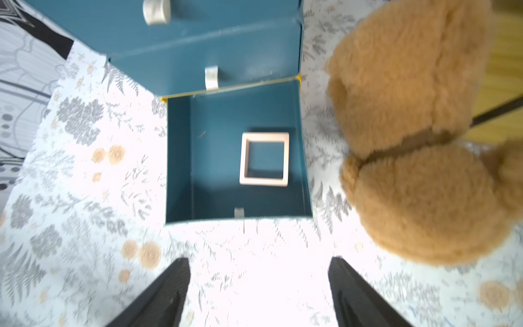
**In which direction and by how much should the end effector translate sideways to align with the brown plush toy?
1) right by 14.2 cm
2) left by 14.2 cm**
1

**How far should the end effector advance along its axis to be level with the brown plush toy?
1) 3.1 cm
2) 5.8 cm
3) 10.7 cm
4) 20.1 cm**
2

